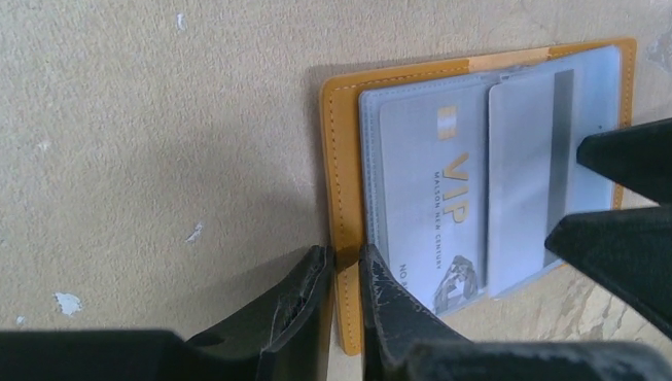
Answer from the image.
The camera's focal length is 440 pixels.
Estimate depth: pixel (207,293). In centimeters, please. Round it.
It's about 14 cm away.
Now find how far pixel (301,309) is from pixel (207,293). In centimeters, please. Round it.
They're about 6 cm apart.
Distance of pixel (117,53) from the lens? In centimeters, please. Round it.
Roughly 11 cm from the viewpoint.
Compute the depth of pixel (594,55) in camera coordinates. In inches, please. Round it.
Pixel (594,55) sits about 7 in away.
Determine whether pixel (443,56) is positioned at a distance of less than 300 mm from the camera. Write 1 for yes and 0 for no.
1
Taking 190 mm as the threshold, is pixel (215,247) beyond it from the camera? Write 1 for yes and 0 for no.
0
